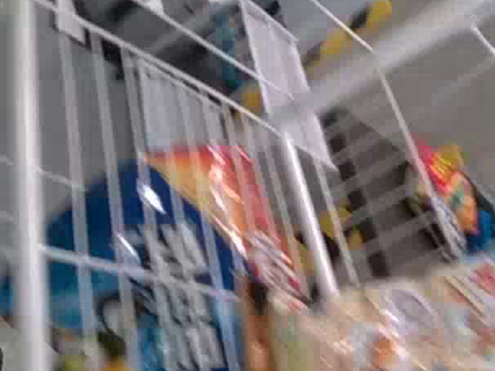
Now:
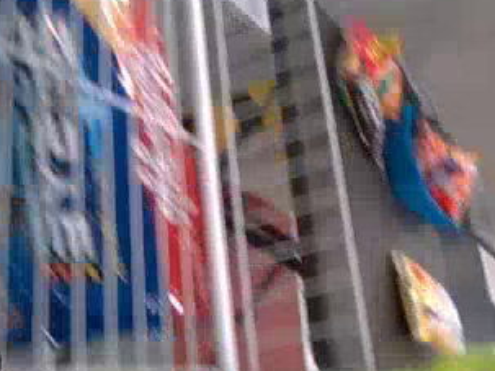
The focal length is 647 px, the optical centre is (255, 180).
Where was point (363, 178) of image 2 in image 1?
hidden
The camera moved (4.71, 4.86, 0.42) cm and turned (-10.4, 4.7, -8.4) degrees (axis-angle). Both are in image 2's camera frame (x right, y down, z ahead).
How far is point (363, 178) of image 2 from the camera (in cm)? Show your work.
Match in image 1: hidden, so can't triangulate
Estimated depth ≈ 130.2 cm
